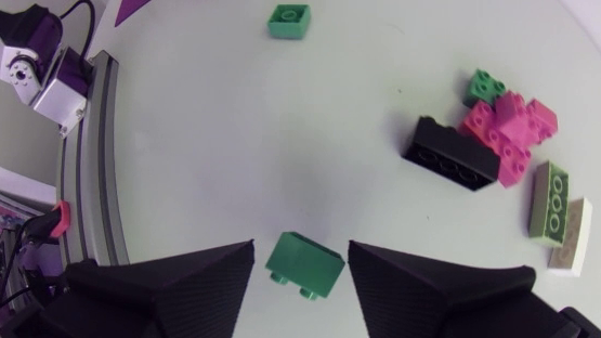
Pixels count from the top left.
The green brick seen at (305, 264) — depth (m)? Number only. 0.124
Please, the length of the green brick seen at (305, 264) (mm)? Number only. 37
